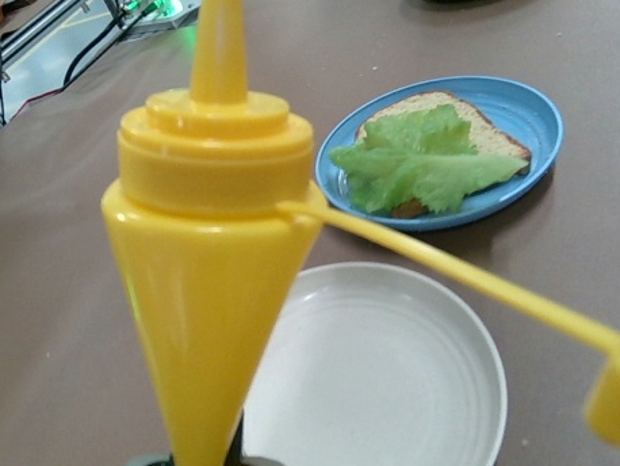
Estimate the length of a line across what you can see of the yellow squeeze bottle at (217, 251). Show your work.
Actual span ≈ 3.9 cm
Endpoints: (103, 214), (294, 277)
Apparent span = √((294 - 103)² + (277 - 214)²) = 201 px
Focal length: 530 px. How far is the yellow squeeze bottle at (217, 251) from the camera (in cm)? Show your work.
Distance = focal length × actual span / apparent span = 530 × 3.9 / 201 = 10.3 cm
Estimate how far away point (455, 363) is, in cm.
31.0
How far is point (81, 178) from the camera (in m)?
0.696
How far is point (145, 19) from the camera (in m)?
1.033
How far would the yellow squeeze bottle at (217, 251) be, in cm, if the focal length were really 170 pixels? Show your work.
Distance = focal length × actual span / apparent span = 170 × 3.9 / 201 = 3.3 cm
